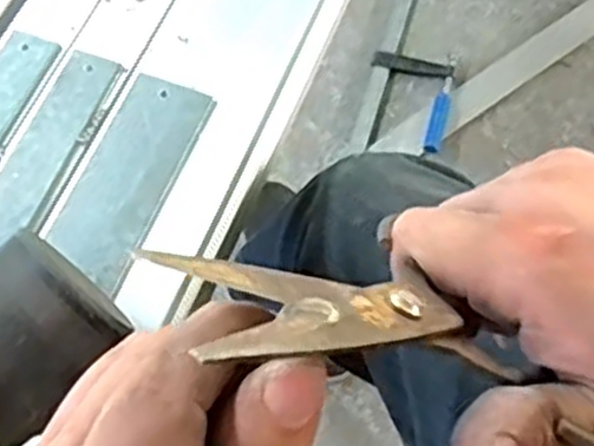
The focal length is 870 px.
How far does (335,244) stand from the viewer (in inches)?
23.68

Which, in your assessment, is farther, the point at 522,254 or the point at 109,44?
the point at 109,44

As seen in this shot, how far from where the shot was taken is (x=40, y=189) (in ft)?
1.852

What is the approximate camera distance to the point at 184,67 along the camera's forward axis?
605 mm

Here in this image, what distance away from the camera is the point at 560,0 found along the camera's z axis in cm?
130.3

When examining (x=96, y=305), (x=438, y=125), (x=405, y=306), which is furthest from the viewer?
(x=438, y=125)

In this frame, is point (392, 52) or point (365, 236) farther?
point (392, 52)

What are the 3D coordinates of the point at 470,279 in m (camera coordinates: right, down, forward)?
(0.047, 0.015, 0.242)

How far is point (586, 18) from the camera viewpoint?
4.274 feet

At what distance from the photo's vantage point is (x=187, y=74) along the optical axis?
603 mm

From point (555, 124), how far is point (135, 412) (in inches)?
44.88

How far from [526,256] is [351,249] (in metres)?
0.364

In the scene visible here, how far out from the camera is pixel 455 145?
3.984 feet

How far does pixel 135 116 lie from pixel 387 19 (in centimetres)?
76.7

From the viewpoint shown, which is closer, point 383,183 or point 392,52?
point 383,183

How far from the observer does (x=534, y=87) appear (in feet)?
4.093

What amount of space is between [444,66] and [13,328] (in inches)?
36.13

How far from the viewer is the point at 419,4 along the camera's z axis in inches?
51.06

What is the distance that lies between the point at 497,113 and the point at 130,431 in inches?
43.62

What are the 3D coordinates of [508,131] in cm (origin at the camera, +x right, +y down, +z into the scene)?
(29.7, -13.0, 122.9)

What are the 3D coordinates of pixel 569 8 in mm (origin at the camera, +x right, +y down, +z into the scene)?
(410, -323, 1304)

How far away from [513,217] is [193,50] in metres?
0.413

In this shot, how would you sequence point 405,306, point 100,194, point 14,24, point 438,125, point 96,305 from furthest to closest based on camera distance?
point 438,125
point 14,24
point 100,194
point 96,305
point 405,306
